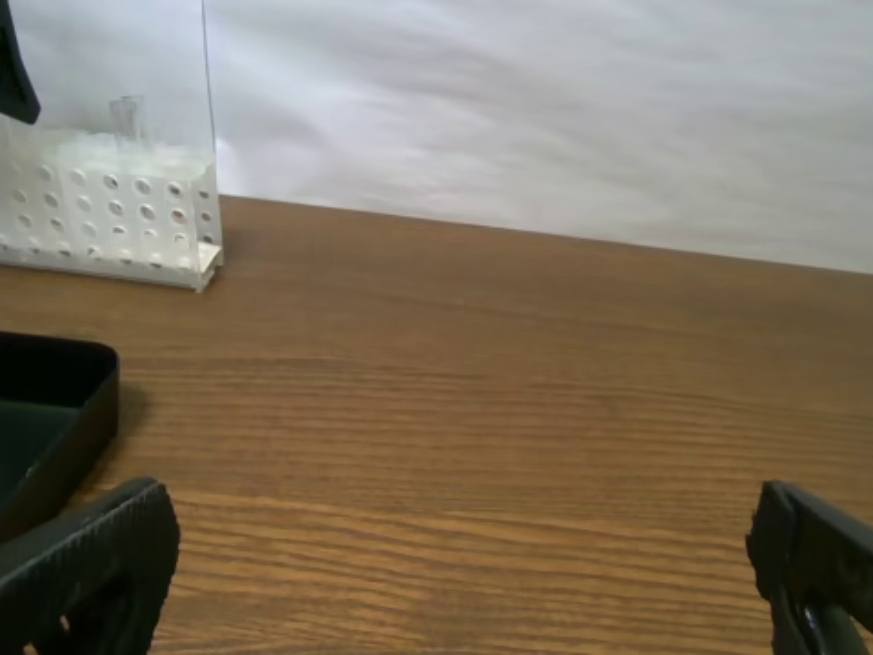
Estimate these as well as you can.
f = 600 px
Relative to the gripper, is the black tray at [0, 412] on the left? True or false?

True.

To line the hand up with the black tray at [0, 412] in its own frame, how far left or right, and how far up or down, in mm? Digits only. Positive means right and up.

[-255, -117]

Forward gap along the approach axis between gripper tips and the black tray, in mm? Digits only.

186

